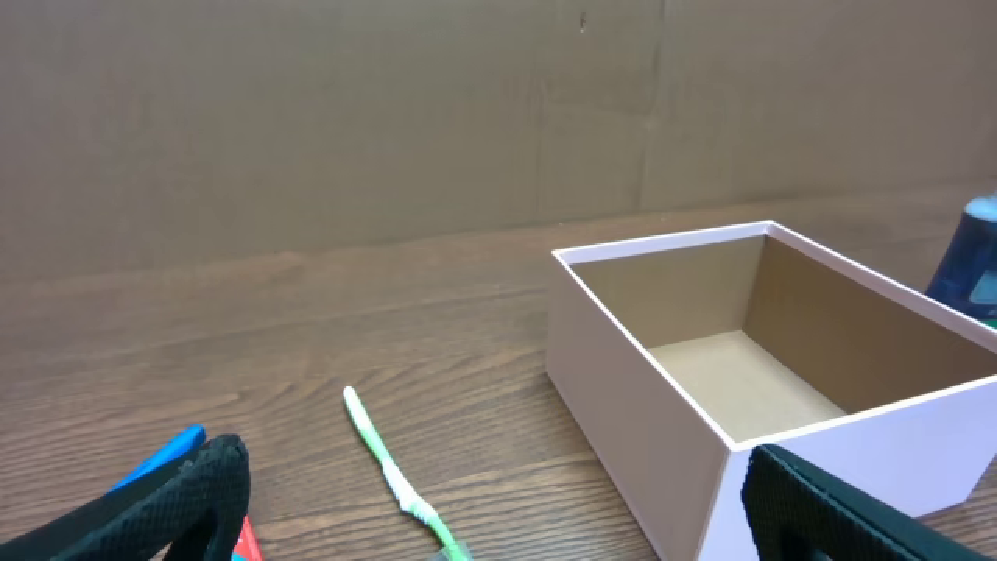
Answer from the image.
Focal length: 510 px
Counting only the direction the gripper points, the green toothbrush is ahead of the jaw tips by twelve centimetres.
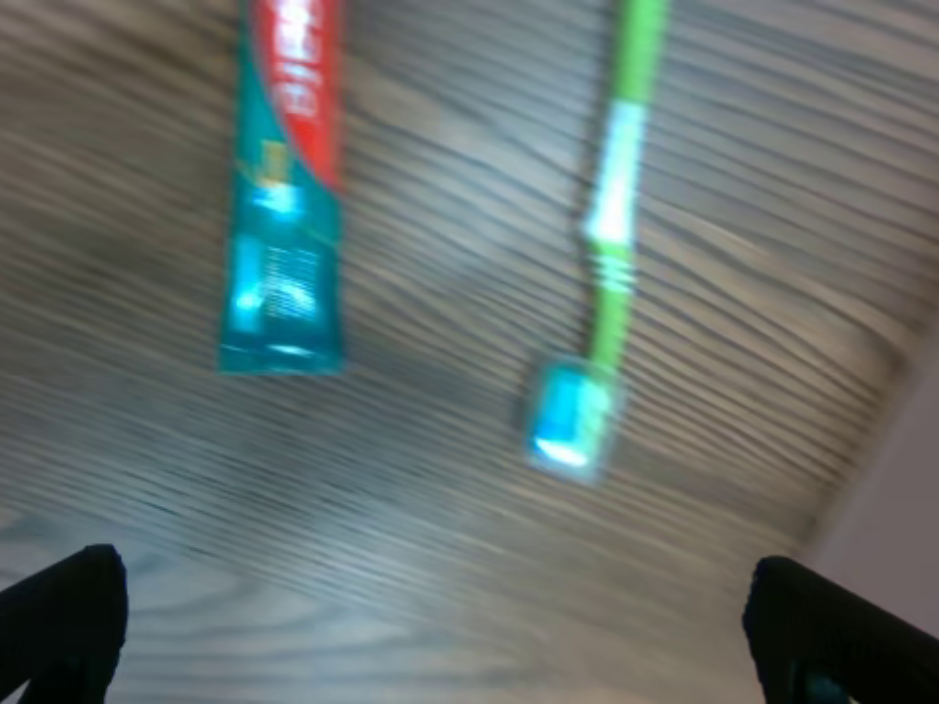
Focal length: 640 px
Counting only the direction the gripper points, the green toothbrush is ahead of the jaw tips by ten centimetres.
